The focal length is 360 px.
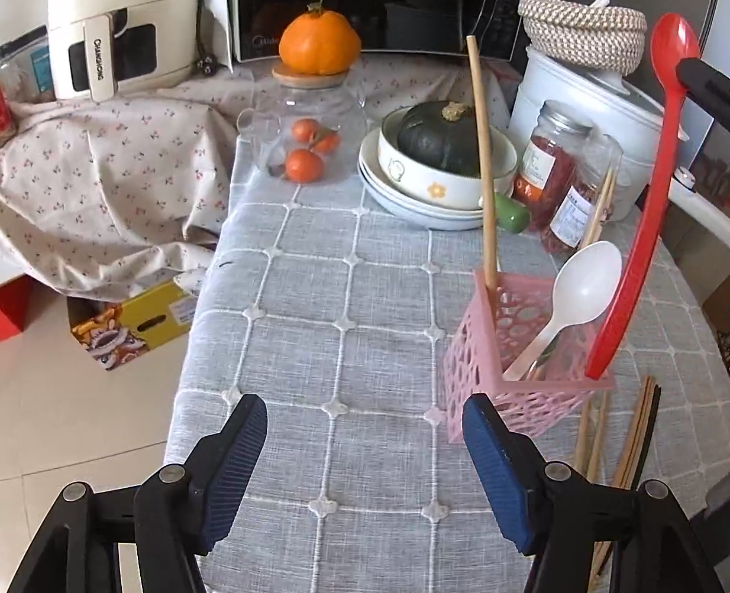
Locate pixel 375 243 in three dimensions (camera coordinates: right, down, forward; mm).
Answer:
(10, -51, 347)

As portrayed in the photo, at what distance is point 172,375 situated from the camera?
57.1 cm

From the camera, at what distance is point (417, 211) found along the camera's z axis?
339 mm

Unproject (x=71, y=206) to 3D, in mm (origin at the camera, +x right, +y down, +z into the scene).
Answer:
(-400, -127, 364)

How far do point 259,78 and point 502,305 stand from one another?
43.6 cm

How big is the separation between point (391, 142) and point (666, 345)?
1.254ft

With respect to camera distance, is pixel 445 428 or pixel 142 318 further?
pixel 142 318

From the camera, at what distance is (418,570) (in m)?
0.18

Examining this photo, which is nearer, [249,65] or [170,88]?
[170,88]

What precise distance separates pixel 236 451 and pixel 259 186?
14.19 inches

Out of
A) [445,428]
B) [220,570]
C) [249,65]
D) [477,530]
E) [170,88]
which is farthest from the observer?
[249,65]

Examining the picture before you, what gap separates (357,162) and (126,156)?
1.003 feet

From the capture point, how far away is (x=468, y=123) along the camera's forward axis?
324 millimetres

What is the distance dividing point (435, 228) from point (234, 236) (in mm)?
201

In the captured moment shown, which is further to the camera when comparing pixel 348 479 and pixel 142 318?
pixel 142 318

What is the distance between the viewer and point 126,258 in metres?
0.47

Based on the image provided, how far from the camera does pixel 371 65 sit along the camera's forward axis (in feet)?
1.58

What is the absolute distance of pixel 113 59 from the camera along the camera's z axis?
0.28 meters

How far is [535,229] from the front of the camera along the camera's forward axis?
1.261ft

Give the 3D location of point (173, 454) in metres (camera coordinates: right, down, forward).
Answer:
(-0.136, 0.110, 0.212)

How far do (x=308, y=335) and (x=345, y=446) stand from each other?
0.09m

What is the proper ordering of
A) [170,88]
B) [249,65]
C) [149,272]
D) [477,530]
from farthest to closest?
1. [149,272]
2. [249,65]
3. [170,88]
4. [477,530]

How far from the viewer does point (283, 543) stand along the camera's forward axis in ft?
0.60
